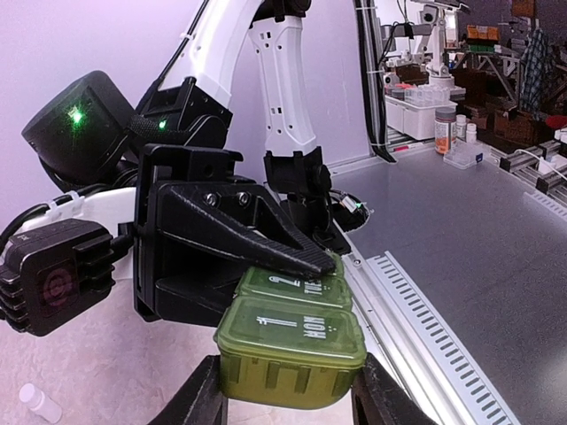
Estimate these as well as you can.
Find x, y, z, in cm, such that the lid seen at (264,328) is at the fingertip point plus (x, y, z) along the camera axes x right, y down, z forward.
Answer: [-0.7, -2.0, -1.3]
Relative to the point where the closed fingertips meet, find the position of the tiny white bottle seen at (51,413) along the camera axes x right, y down, z forward. Give the answer in cm.
Answer: [-29.7, 20.4, 16.6]
